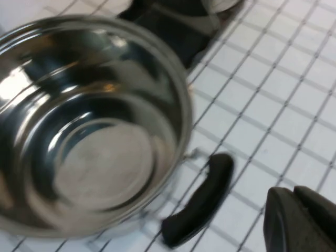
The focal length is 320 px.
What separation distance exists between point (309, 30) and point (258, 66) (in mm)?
104

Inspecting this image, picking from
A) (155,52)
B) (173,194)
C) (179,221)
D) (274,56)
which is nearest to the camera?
(179,221)

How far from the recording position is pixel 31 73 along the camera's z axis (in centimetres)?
38.9

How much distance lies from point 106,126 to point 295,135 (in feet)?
0.812

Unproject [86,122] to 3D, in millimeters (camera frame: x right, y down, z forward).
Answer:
(-109, -11, 435)

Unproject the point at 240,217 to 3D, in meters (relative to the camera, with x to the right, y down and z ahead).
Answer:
(0.087, 0.101, 0.368)

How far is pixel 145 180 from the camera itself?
39.6 cm

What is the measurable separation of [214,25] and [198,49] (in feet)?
0.184

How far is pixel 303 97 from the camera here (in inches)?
17.04

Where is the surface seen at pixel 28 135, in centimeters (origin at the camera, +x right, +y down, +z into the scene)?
(-18.1, 0.6, 42.0)

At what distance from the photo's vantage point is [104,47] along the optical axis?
371mm

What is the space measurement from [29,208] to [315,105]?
1.236ft

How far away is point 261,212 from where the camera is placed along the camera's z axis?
0.369 m

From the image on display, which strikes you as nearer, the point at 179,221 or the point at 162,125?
the point at 179,221

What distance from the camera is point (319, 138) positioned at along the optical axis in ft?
1.330

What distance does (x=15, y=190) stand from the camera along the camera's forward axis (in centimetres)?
36.5

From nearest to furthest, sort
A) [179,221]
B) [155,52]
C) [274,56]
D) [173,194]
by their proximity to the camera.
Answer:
1. [179,221]
2. [155,52]
3. [173,194]
4. [274,56]

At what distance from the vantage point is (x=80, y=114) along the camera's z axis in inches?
17.22

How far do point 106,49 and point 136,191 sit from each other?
17.4 centimetres

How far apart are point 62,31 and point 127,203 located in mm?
212

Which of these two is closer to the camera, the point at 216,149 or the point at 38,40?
the point at 38,40

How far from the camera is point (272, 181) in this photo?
0.384m

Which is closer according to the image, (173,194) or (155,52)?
(155,52)
